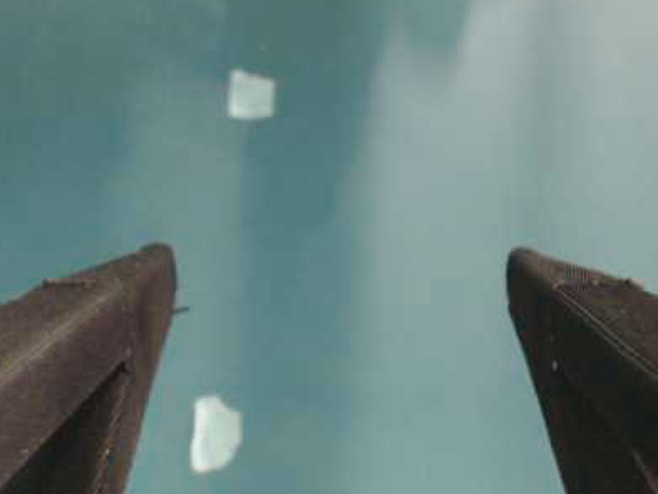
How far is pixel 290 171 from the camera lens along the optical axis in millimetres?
262

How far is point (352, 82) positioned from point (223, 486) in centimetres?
10.3

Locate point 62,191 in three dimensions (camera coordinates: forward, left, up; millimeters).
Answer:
(251, 62, 13)

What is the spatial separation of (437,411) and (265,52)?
0.327ft

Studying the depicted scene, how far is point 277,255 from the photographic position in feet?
0.850

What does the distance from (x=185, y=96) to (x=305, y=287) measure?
0.055 metres

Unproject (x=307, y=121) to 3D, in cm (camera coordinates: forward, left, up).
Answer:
(26.3, 0.5, 3.1)

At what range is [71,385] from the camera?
11.2 centimetres

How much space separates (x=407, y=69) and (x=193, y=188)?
0.064 metres

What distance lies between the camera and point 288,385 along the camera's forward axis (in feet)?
0.834

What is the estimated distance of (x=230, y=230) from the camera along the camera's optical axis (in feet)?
0.840

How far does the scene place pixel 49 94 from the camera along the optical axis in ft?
0.844

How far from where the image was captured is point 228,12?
271 mm

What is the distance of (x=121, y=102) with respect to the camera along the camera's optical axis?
0.259 m

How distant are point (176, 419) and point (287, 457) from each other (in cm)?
2.7

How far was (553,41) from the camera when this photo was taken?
0.278m

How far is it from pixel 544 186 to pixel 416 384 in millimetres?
59

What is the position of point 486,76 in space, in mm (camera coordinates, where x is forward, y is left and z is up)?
(276, -41, 45)
